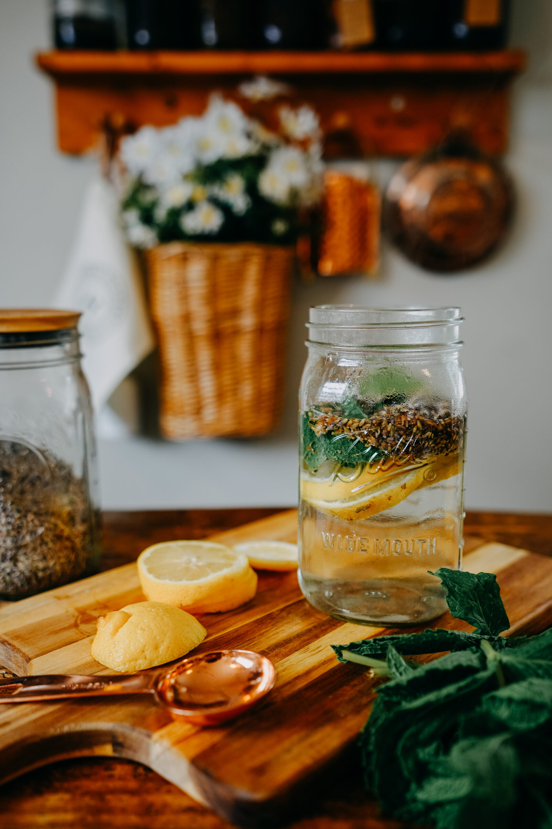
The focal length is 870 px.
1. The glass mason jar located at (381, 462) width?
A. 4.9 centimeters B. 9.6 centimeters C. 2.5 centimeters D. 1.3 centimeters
B
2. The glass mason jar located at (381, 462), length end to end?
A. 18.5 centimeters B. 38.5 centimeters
A
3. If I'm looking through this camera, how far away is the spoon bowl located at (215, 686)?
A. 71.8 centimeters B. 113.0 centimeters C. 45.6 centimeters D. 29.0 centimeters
C
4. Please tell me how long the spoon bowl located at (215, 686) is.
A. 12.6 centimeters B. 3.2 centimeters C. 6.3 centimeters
C
